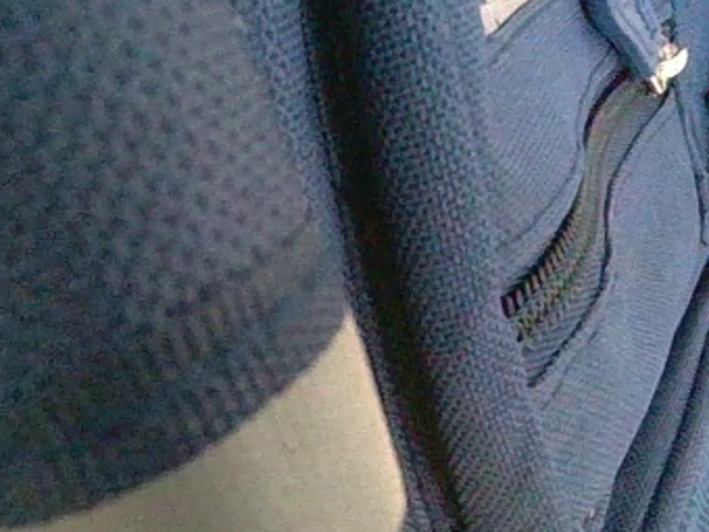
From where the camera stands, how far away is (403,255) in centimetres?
9.4

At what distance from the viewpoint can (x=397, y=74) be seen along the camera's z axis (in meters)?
0.086

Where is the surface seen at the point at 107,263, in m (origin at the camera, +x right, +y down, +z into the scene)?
(-0.014, 0.000, 0.045)

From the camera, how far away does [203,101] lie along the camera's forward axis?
52mm

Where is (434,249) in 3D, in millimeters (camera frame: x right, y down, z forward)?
(9, -2, 94)

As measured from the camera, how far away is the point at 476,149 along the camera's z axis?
94 millimetres

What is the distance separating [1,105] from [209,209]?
13 mm

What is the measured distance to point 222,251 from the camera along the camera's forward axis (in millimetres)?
49

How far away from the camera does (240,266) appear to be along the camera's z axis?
50mm

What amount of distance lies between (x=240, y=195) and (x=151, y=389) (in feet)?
0.044

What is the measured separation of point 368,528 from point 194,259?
0.072 feet

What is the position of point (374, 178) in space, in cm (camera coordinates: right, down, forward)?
(0.2, -0.9, 9.0)

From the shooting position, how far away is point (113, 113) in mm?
47

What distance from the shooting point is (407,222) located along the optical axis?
0.092 m

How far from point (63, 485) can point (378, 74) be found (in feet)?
0.182

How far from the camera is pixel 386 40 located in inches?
3.34
